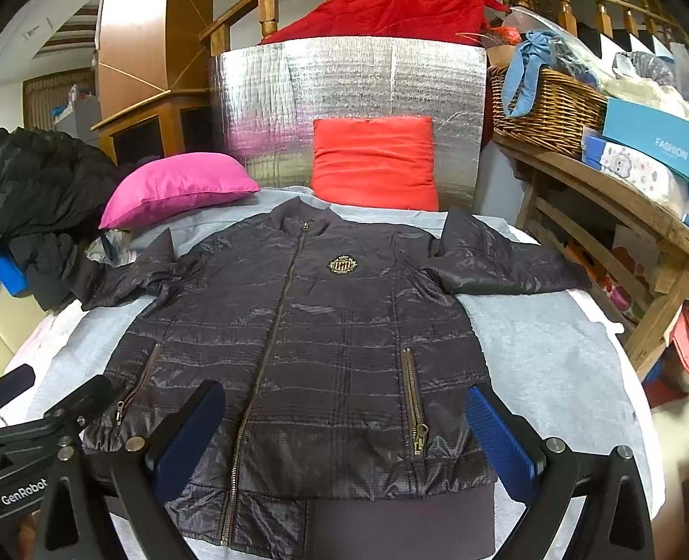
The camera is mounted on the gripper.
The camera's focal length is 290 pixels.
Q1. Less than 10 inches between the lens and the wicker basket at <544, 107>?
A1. no

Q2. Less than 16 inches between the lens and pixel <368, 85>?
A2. no

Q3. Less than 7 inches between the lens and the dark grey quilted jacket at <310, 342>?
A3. no

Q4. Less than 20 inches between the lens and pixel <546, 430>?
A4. yes

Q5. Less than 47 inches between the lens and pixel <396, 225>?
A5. yes

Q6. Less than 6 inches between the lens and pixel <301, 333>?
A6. no

